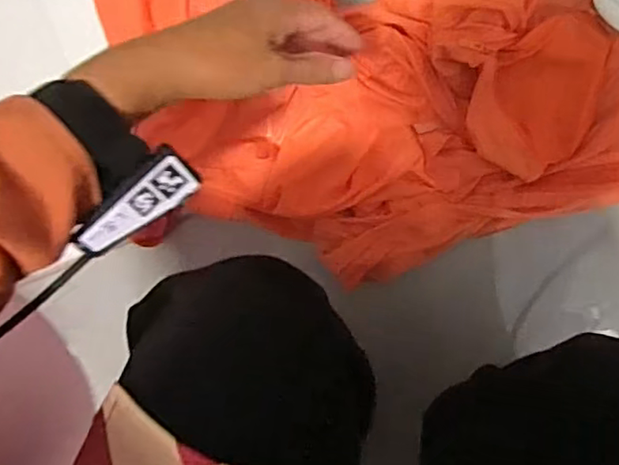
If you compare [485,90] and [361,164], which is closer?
[485,90]

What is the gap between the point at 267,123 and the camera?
55.4 cm

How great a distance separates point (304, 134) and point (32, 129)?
283 mm

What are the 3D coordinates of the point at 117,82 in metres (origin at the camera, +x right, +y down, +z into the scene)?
(-0.095, -0.075, 0.306)

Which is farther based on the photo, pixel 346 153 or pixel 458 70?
pixel 346 153

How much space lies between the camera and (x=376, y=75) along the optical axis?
49.6 cm

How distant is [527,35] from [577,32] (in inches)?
1.59

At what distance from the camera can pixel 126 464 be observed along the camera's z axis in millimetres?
296

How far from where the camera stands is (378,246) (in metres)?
0.537

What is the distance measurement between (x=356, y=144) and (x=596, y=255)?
0.771 feet

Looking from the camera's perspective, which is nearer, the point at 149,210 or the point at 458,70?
the point at 149,210

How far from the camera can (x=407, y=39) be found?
47.5cm

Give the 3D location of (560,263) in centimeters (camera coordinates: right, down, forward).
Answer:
(22.8, 2.9, 52.3)

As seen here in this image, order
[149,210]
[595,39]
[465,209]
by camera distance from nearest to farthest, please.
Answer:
[149,210]
[595,39]
[465,209]

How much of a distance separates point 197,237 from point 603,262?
1.322ft

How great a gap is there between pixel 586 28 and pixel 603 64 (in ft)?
0.106

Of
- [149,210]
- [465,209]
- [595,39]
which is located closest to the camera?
[149,210]

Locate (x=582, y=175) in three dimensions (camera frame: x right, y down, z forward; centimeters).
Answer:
(23.0, -4.7, 47.9)

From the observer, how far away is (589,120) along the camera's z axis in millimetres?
464

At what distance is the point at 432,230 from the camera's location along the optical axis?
0.528 metres

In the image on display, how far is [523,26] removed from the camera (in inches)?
17.99

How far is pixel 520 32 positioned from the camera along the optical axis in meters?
0.458

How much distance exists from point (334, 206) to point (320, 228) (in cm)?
3.7
